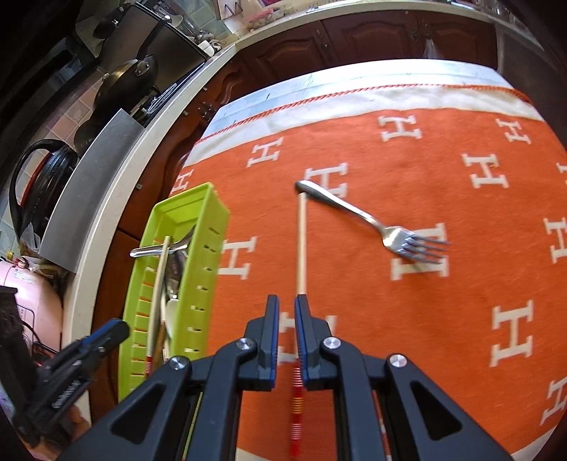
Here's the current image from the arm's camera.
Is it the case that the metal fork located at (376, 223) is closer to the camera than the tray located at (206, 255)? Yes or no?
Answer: yes
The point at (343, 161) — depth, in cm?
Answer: 20.9 centimetres
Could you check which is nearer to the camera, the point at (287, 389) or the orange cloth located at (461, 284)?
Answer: the orange cloth located at (461, 284)
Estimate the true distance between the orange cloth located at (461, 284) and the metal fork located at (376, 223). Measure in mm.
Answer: 86 millimetres
